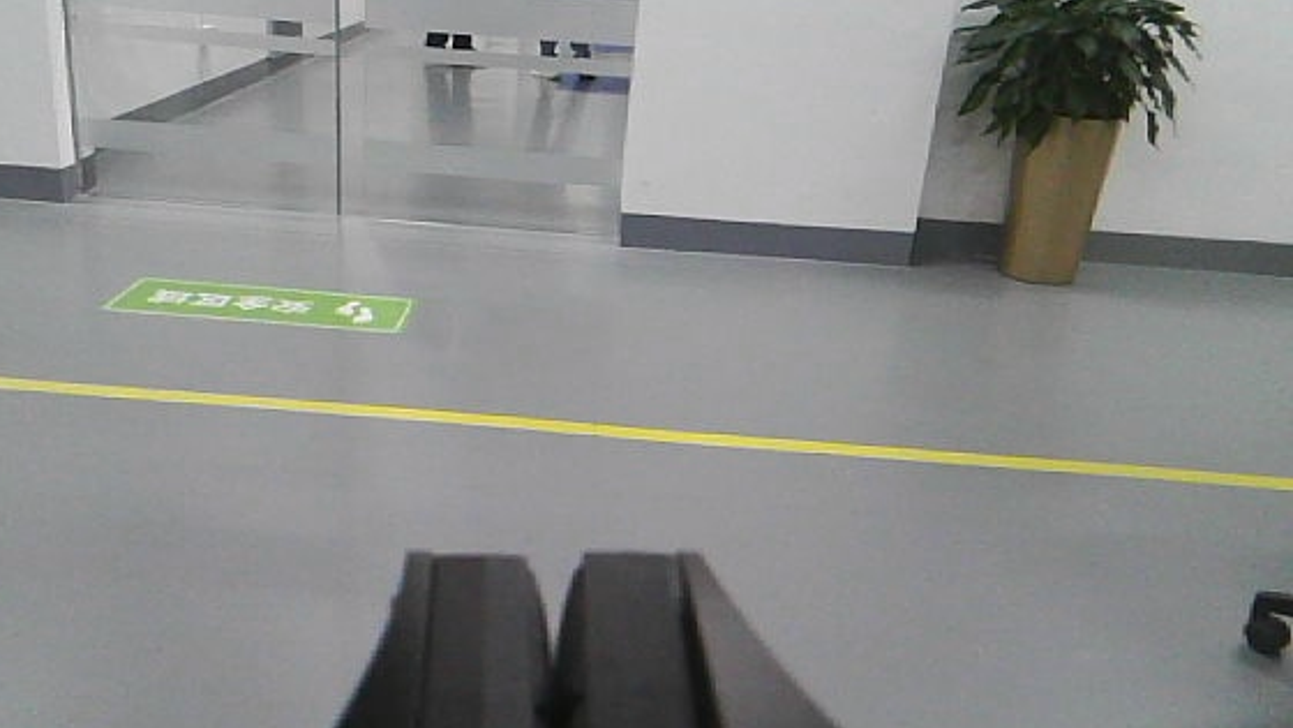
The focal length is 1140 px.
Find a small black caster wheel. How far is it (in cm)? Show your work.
Pixel: (1266, 629)
Edge pixels: (1268, 592), (1268, 657)
Apparent size = 657 - 592 = 65 px
True size ~ 9.9 cm
Distance from the camera = focal length * true size / apparent size = 1140 * 9.9 / 65 = 173.6 cm
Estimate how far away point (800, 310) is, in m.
3.060
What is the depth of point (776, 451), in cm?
225.2
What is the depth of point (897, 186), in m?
3.484
